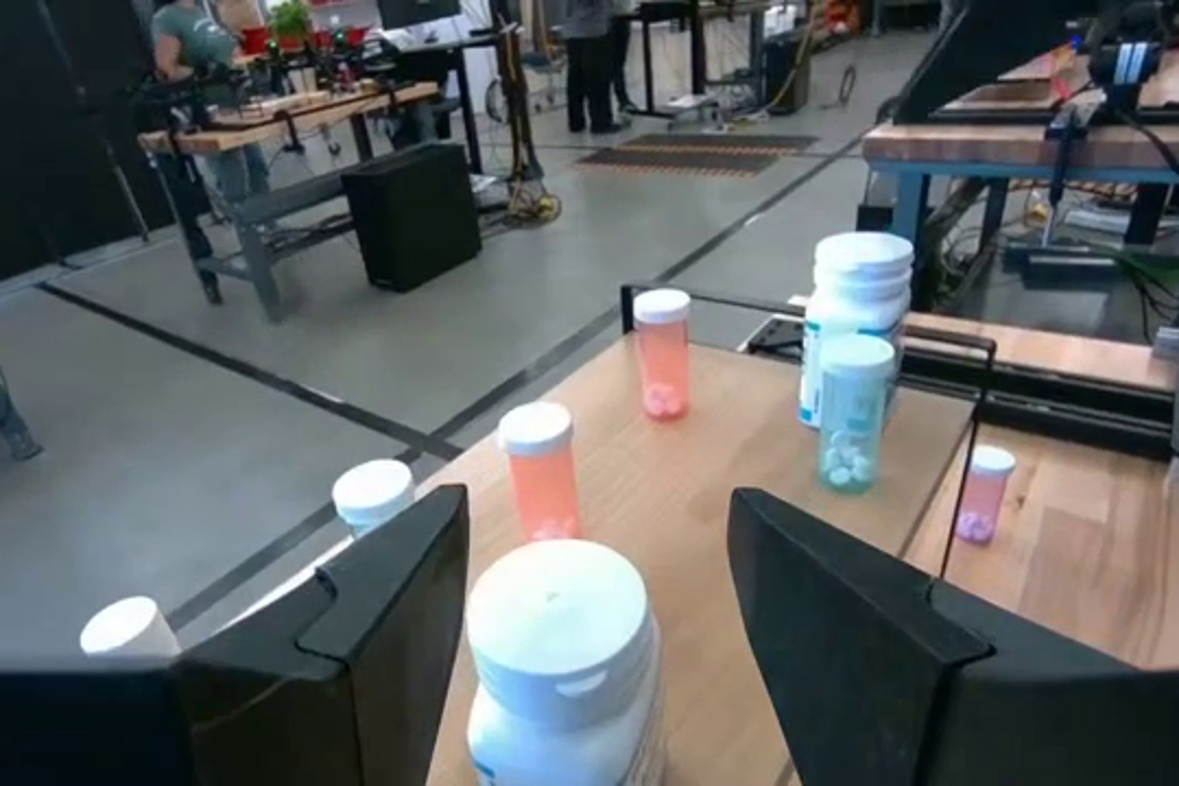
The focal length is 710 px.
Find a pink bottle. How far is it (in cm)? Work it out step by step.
Pixel: (536, 424)
Opposite edges: (512, 473), (573, 468)
Size in the image = √((573 - 512)² + (473 - 468)²) = 61 px
True size ≈ 2.2 cm
Distance = focal length · true size / size in the image = 710 · 2.2 / 61 = 25.6 cm
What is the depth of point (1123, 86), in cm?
109.0
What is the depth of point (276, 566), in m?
1.775
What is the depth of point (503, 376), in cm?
249.0
